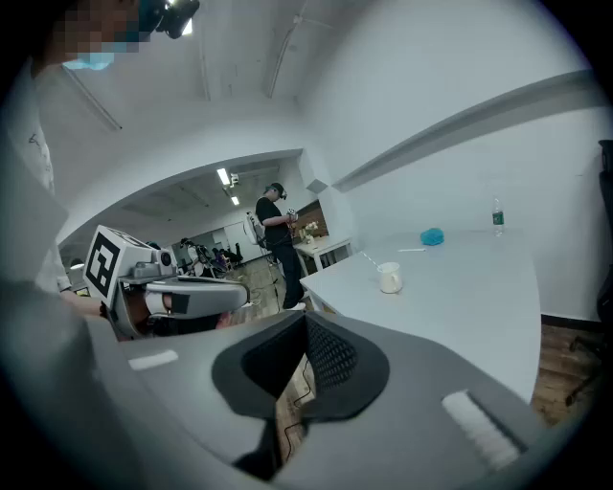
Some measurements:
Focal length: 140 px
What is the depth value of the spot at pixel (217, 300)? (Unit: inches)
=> 4.9
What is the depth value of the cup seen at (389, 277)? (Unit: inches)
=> 18.1
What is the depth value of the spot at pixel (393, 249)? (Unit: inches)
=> 34.0
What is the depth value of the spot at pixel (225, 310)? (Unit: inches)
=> 5.0
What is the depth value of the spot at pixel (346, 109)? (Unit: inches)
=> 45.8
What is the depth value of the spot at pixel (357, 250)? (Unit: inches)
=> 79.8
